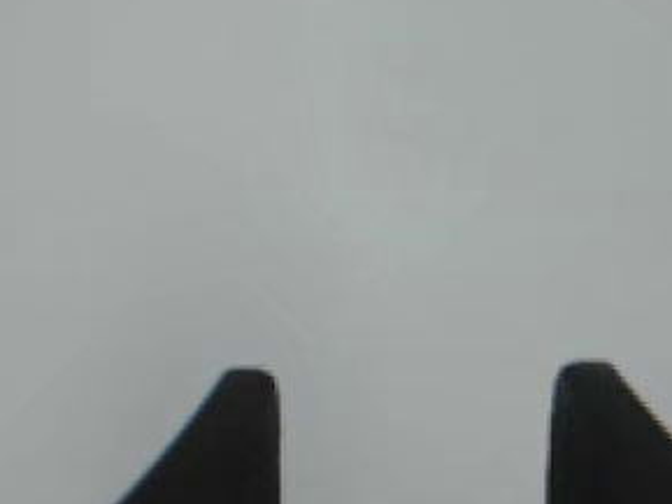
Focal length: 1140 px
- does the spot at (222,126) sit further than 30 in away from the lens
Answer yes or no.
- No
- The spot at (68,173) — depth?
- Approx. 20.8 in
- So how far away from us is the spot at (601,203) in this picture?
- Approx. 19.3 in
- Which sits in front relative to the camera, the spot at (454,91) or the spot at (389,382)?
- The spot at (389,382)
